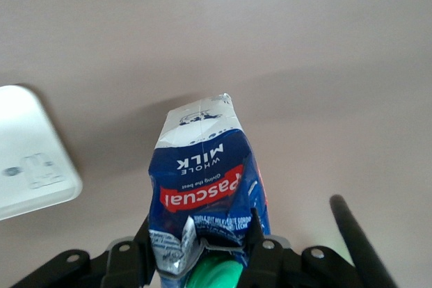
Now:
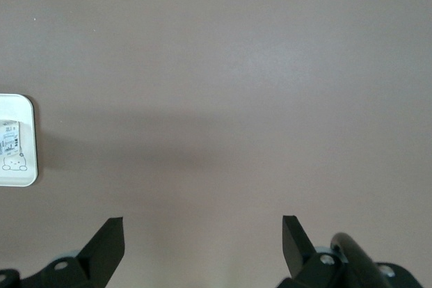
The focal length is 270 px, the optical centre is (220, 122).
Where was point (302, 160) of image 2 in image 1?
[411, 55]
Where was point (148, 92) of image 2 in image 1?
[191, 25]
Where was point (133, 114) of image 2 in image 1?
[180, 62]
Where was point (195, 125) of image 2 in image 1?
[266, 51]
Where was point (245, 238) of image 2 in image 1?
[352, 170]
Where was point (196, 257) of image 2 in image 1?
[300, 207]
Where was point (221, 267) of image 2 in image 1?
[330, 208]
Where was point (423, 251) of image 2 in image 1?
out of view
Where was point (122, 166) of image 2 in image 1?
hidden
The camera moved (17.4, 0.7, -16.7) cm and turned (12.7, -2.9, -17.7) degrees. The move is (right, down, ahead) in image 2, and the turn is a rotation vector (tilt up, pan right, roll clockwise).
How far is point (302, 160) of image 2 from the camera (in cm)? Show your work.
Match in image 1: (411, 55)
Lens distortion: small
Corrected for the turn = (411, 55) rotated by (-12.7, 2.9, 17.7) degrees = (433, 179)
Parallax in x = 433 - 302 = 131 px
Pixels from centre = 433 - 220 = 213 px
Depth = (focal length × move right - pixels from centre × move ahead) / parallax = (270 × 17.4 - 213 × (-16.7)) / 131 = (4698 - (-3557.1)) / 131 = 8255.1 / 131 = 63.0 cm
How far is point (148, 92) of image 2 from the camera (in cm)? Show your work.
Match in image 1: (191, 25)
Lens distortion: small
Corrected for the turn = (191, 25) rotated by (-12.7, 2.9, 17.7) degrees = (226, 86)
Parallax in x = 226 - 148 = 78 px
Pixels from centre = 226 - 220 = 6 px
Depth = (focal length × move right - pixels from centre × move ahead) / parallax = (270 × 17.4 - 6 × (-16.7)) / 78 = (4698 - (-100.2)) / 78 = 4798.2 / 78 = 61.5 cm
